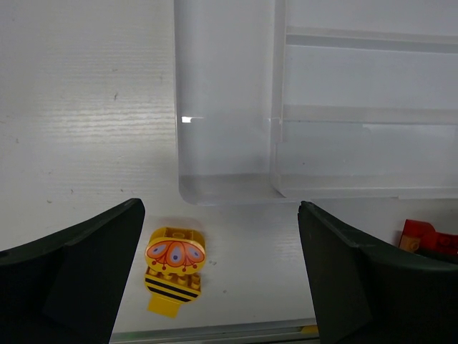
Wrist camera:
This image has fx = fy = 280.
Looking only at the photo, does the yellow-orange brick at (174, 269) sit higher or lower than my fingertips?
Lower
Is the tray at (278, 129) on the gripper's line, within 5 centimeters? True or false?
False
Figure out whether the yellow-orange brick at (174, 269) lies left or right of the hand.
Left
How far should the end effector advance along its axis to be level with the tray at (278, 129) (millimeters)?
152 millimeters
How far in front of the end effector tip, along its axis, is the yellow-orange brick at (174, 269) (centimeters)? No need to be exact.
3 centimeters
